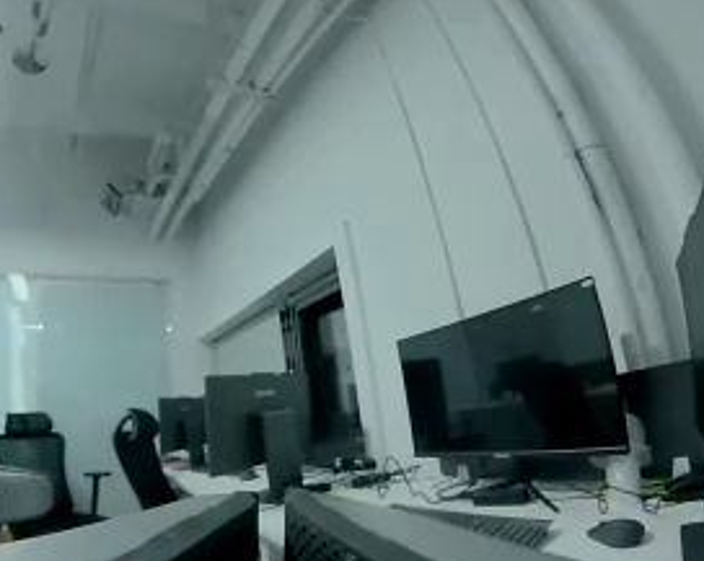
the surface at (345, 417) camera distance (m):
1.570
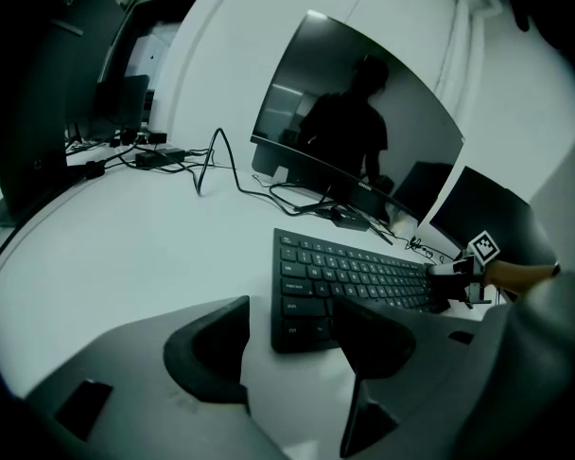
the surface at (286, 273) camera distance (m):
0.137
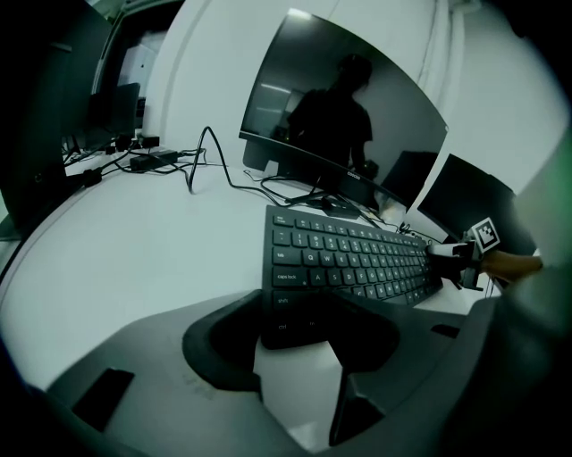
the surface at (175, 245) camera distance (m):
0.120
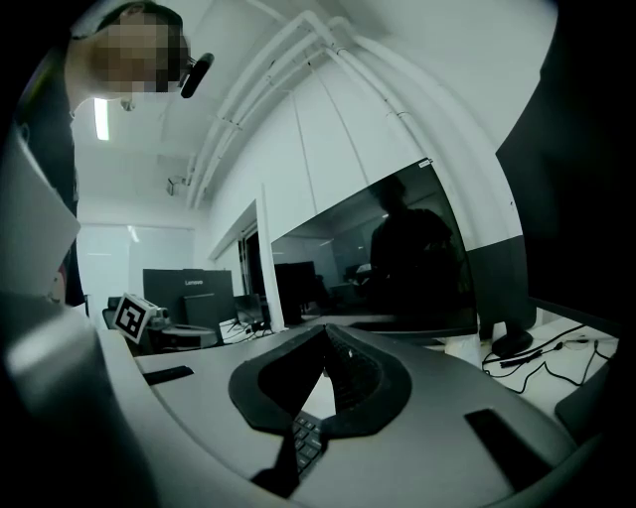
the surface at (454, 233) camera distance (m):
0.224
